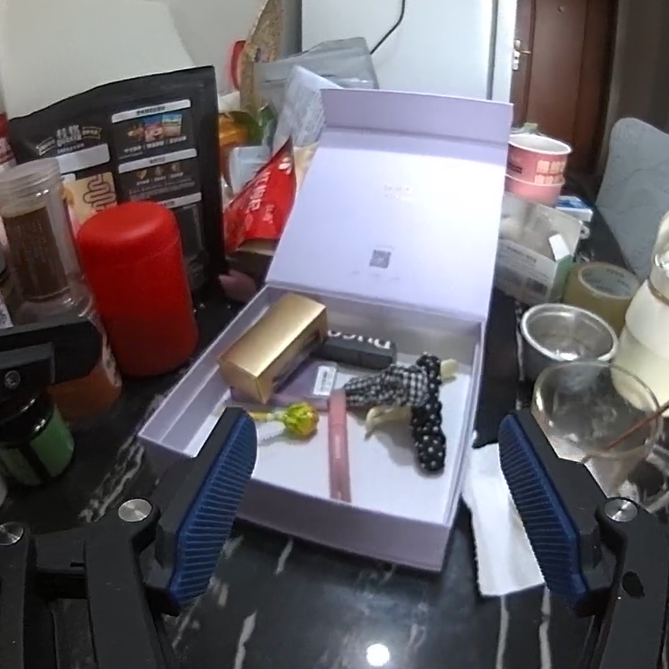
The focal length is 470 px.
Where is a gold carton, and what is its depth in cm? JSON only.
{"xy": [275, 351], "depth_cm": 37.9}
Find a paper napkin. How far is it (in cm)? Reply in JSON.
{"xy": [503, 533], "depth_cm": 29.3}
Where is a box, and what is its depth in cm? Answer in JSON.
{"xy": [313, 533], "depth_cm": 28.4}
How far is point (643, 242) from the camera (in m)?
0.694
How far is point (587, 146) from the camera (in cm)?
360.7
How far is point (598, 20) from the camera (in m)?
3.038
